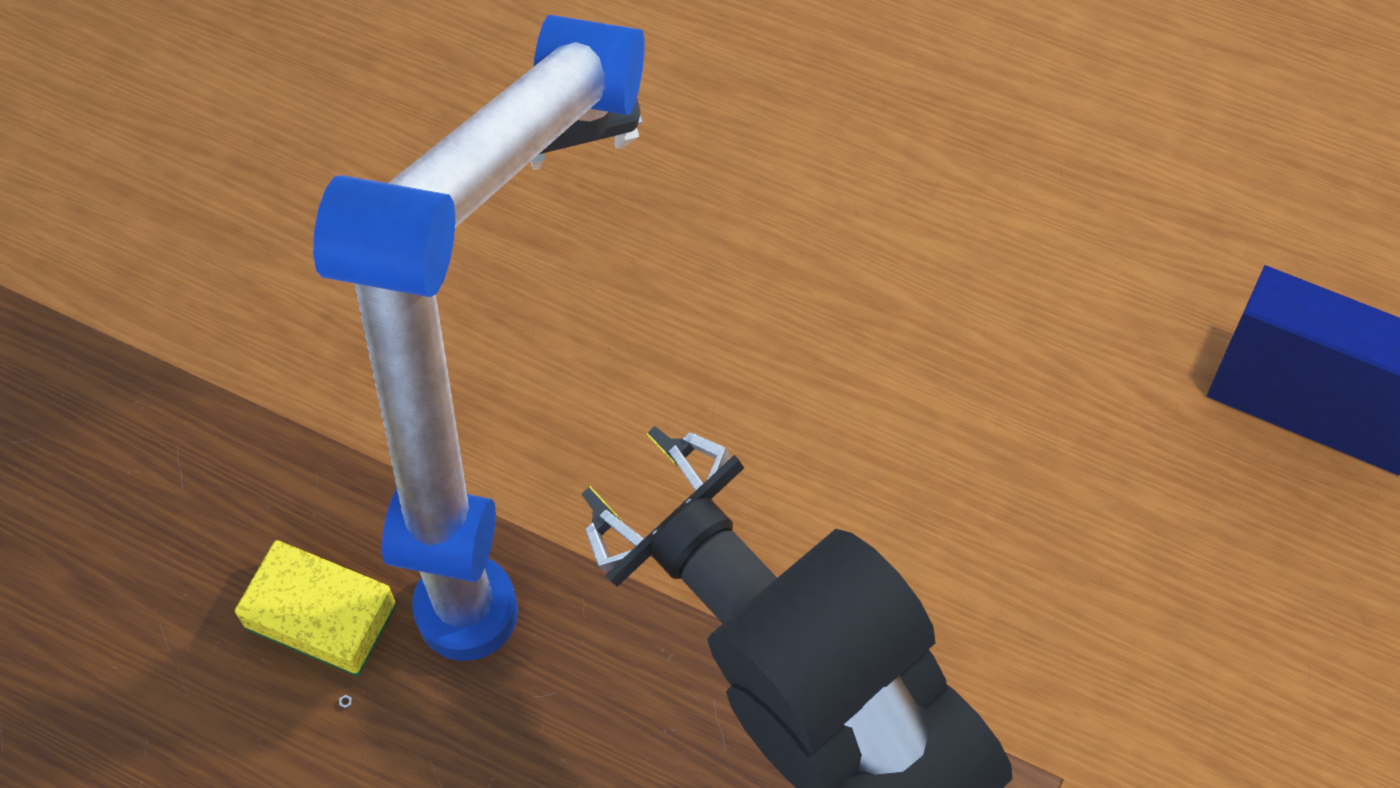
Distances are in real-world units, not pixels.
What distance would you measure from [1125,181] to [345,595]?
1.490m

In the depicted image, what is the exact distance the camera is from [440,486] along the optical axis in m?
1.415

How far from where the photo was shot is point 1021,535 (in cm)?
248.8

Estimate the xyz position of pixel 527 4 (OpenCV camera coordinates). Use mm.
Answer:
(-255, -575, 2898)

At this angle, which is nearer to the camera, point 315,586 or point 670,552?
point 670,552

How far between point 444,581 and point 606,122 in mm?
393

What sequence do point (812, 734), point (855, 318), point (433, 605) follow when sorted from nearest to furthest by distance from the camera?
point (812, 734)
point (433, 605)
point (855, 318)

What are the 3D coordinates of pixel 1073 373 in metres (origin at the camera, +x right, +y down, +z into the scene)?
(0.494, -0.027, 2.594)

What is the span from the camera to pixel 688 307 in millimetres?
2653

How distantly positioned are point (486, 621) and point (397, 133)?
4.352 ft

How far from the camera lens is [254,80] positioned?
2.845m

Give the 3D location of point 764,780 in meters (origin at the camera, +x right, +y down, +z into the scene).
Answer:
(0.052, 0.313, 1.589)

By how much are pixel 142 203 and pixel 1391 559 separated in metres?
1.740

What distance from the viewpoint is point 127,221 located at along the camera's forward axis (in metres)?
2.737

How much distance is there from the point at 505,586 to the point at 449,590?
0.309 feet

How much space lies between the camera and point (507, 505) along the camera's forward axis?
99.33 inches

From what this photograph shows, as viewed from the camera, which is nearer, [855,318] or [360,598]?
[360,598]

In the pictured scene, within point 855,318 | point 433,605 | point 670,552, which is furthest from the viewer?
point 855,318

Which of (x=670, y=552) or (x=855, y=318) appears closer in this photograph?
(x=670, y=552)

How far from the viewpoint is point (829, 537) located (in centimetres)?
138.1

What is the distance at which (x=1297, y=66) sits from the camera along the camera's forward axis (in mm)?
2817

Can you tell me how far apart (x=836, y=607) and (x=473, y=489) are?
1265 mm

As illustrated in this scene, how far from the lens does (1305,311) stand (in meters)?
2.371
